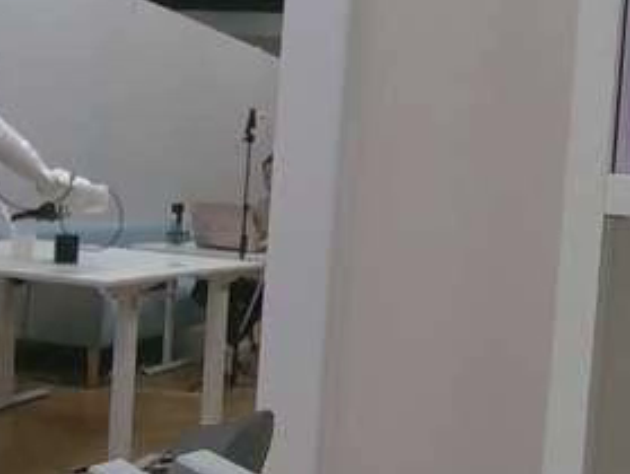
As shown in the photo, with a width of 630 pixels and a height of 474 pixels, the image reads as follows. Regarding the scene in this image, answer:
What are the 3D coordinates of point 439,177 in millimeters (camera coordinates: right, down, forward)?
(91, -44, 646)

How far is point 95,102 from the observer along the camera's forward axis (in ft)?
15.951

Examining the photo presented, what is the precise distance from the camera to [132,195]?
16.498ft

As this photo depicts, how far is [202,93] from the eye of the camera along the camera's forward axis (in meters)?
5.679

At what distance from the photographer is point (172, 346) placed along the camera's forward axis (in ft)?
15.483

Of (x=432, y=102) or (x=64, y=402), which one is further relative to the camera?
(x=64, y=402)

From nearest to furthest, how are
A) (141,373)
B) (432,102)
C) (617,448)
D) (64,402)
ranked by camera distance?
(617,448)
(432,102)
(64,402)
(141,373)

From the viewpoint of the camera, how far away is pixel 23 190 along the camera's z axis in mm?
3099

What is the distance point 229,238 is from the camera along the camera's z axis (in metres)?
4.360

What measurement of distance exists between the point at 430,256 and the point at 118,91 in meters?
4.591

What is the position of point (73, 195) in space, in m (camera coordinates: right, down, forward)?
(-0.742, -0.131, 2.871)

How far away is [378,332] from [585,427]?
296mm

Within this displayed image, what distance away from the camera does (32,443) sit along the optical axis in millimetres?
3415

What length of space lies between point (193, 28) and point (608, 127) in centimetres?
545.4

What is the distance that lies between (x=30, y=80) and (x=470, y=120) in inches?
164.24

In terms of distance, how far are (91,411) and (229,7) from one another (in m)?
3.343

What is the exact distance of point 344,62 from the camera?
0.657 m

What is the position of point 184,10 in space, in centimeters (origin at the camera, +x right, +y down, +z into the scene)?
(-90.9, -160.0, 637.2)

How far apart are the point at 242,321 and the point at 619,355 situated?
3941 mm

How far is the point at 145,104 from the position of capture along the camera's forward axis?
520.6cm

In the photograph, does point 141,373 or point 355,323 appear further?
point 141,373

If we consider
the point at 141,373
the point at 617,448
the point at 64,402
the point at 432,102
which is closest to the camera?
the point at 617,448
